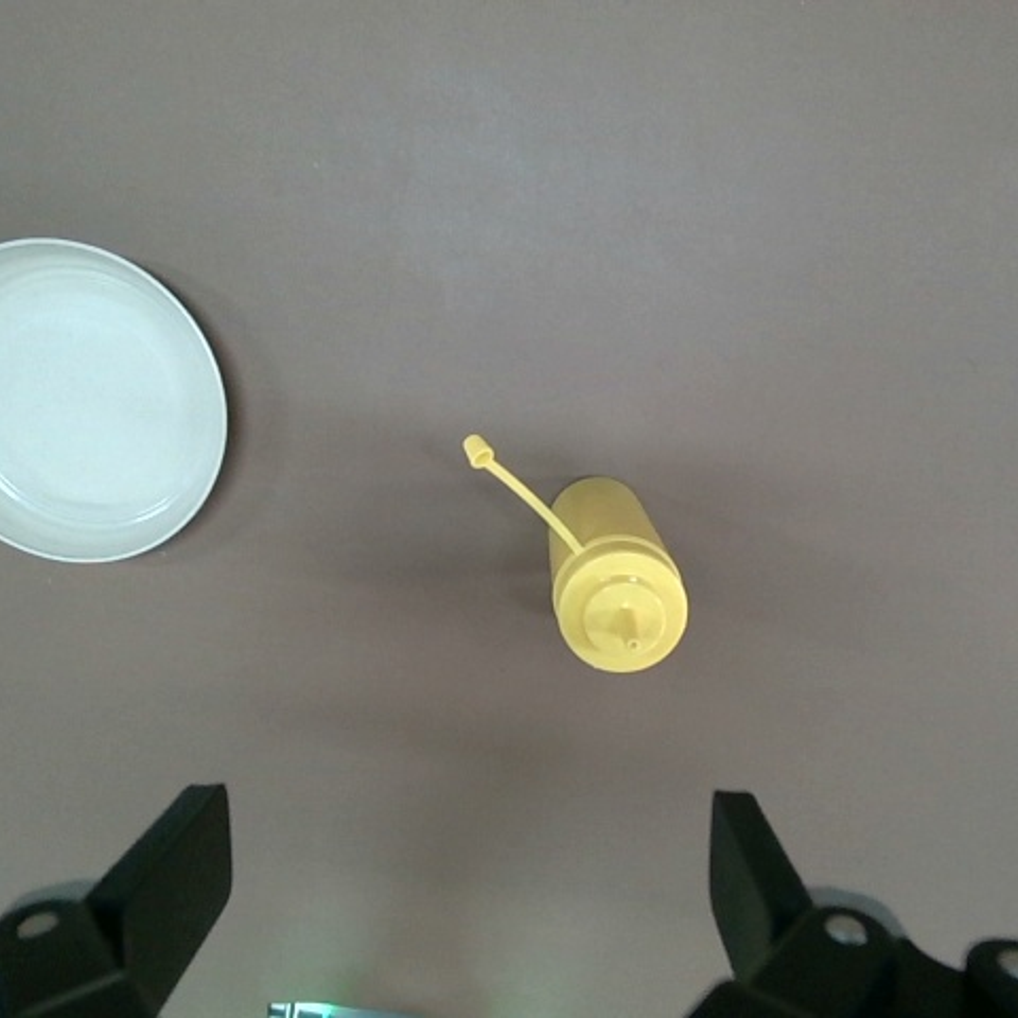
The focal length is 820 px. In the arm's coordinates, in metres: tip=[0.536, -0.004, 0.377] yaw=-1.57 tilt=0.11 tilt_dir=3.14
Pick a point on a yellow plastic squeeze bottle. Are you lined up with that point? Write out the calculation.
Yellow plastic squeeze bottle: pixel (618, 582)
Going straight down, the gripper lands at: (508, 474)
Error right in the image ≈ 0.053 m
Error up in the image ≈ -0.021 m
Image right, in the arm's axes = (cos(yaw), sin(yaw)) = (cos(-1.57), sin(-1.57)) = (0.001, -1.000)
Image up, in the arm's axes = (-sin(yaw), cos(yaw)) = (1.000, 0.001)
Move = error right × image right + error up × image up = 0.053 × (0.001, -1.000) + (-0.021) × (1.000, 0.001) = (-0.021, -0.053) m
New position = tip + move = (0.536, -0.004) + (-0.021, -0.053) = (0.515, -0.057) m
Length of the move = √((-0.021)² + (-0.053)²) = 0.057 m
Lined up (within 0.02 m)? 0.057 ≥ 0.02, so no
